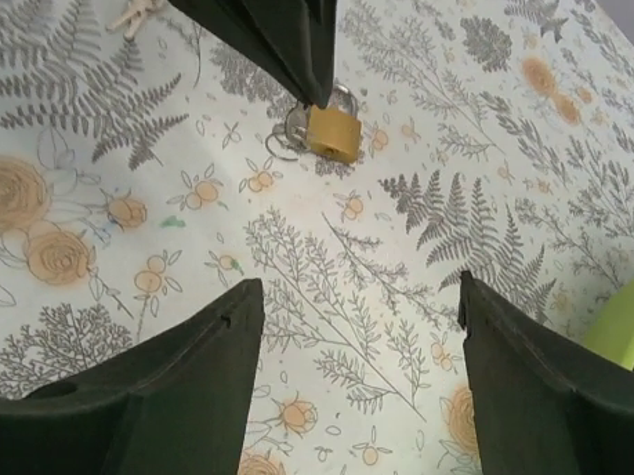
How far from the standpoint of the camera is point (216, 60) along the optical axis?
0.346 metres

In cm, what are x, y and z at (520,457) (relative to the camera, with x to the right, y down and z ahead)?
(3.6, 3.9, 9.3)

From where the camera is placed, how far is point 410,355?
1.078ft

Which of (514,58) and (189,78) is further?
(514,58)

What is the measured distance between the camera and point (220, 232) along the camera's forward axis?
0.309m

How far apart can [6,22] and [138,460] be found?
30.6cm

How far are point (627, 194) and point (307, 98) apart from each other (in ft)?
1.221

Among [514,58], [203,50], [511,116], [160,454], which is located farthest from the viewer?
[514,58]

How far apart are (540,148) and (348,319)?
242 mm

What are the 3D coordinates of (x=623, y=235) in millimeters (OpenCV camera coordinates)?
(265, -2, 446)

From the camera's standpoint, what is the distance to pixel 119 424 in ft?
0.225

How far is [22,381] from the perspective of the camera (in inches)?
9.89

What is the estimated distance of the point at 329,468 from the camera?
288 mm

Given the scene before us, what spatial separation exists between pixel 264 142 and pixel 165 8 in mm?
105

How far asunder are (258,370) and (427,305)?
4.63 inches

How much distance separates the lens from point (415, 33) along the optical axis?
428 mm

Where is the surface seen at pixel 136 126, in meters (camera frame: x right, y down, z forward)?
(-0.100, -0.062, 0.311)

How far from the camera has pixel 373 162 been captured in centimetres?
36.7

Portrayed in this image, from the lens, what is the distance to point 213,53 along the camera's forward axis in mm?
347

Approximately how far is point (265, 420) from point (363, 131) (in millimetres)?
198

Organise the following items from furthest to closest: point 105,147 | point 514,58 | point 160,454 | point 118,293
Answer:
point 514,58 > point 105,147 > point 118,293 > point 160,454

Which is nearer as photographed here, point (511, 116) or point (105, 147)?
point (105, 147)
